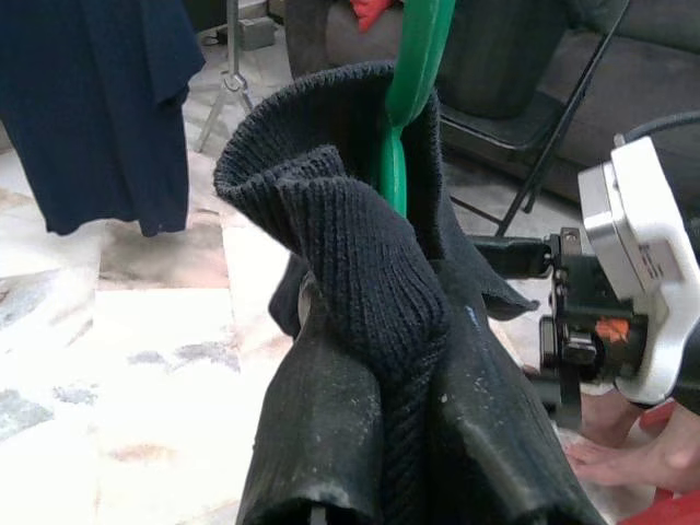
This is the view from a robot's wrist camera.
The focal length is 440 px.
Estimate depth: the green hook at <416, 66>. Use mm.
roughly 74mm
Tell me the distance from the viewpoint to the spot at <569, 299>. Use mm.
roughly 182mm
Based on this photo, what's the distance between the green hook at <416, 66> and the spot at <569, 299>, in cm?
roughly 14.3cm
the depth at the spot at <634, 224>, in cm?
roughly 13.3cm
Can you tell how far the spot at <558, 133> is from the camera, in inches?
roughly 38.6in
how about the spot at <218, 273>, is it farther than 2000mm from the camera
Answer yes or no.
no
